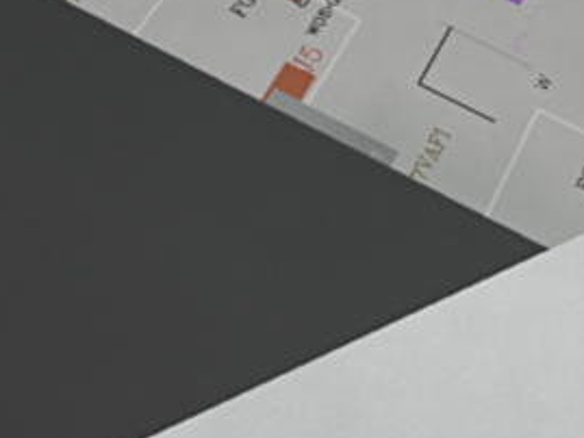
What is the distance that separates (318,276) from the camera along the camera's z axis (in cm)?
18.2

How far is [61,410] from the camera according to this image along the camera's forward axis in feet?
0.547

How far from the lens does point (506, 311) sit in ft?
0.600

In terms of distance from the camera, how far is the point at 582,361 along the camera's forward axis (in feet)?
0.591

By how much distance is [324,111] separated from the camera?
0.949 metres

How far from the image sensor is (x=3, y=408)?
6.53 inches
